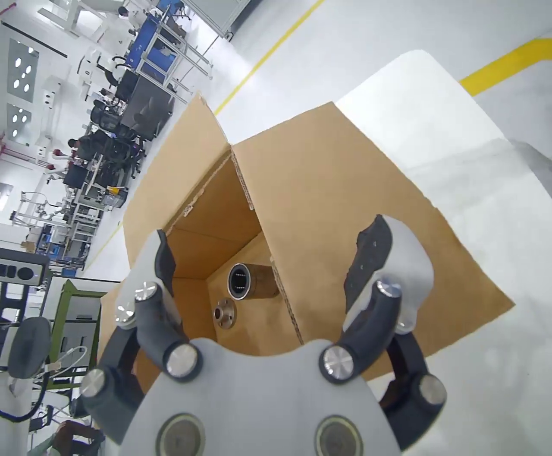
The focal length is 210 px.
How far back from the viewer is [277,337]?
30.9cm

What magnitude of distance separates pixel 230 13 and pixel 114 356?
10.647 feet

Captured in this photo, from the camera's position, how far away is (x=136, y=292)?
3.21 inches

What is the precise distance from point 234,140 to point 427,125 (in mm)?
1799

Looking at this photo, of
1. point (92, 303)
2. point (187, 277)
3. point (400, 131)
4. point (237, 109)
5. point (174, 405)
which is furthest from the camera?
point (237, 109)

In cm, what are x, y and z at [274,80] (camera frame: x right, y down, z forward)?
(4.4, -114.9, 164.4)

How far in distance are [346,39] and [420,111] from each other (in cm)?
140.8

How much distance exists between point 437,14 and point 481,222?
131.9 centimetres

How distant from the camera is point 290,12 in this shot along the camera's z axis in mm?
1731

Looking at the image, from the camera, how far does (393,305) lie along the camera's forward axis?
0.067 metres

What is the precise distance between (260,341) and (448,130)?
385 millimetres

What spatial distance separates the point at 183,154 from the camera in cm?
26.3

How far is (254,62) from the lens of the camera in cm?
195.1

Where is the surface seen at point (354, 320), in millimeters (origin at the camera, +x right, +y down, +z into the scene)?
(31, 35, 72)

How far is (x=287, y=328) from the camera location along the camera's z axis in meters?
0.301

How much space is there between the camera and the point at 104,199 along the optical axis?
3770mm

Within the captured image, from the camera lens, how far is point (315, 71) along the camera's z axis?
1328 mm

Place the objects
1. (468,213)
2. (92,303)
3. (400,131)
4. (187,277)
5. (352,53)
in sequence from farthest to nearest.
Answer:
(92,303), (352,53), (187,277), (400,131), (468,213)

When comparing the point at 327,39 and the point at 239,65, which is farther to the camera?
the point at 239,65

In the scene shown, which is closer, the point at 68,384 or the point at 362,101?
the point at 362,101

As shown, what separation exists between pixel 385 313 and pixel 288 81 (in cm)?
180.6

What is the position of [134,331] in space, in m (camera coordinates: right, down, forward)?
(-0.051, 0.042, 0.076)
